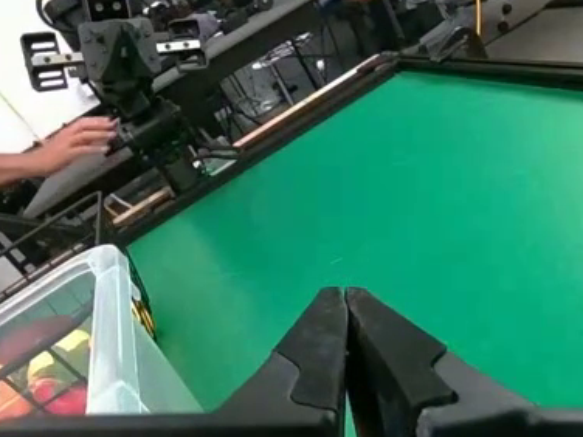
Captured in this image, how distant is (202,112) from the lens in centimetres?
104.6

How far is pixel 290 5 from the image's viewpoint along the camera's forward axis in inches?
42.21

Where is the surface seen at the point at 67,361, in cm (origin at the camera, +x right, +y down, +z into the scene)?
(-10.4, 6.6, 23.4)

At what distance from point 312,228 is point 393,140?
15.7cm

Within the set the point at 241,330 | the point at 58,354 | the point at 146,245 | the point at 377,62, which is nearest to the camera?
the point at 58,354

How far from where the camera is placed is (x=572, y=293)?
0.272 metres

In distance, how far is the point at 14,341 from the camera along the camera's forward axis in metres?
0.230

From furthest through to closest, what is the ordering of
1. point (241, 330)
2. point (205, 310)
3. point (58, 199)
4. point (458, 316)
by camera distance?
point (58, 199), point (205, 310), point (241, 330), point (458, 316)

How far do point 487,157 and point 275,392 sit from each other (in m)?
0.418

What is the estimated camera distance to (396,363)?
0.231 feet

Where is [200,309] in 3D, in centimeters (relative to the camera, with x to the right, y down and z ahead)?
(-8.4, 8.4, 46.8)

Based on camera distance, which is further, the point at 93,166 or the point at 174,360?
the point at 93,166

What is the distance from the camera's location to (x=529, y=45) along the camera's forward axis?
3.028 m

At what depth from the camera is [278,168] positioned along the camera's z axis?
68.8 centimetres

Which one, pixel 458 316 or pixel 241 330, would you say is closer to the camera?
pixel 458 316

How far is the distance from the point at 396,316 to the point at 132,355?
0.105 metres

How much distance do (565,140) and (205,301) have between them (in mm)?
341

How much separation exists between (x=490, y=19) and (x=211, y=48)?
3.233 meters

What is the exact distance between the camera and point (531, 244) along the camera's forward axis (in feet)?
1.047

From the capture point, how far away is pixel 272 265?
47.0 centimetres

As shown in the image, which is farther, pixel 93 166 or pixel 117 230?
pixel 93 166

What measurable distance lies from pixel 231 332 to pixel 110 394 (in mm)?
273

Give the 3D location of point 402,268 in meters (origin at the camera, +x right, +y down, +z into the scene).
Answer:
(0.081, 0.037, 0.368)
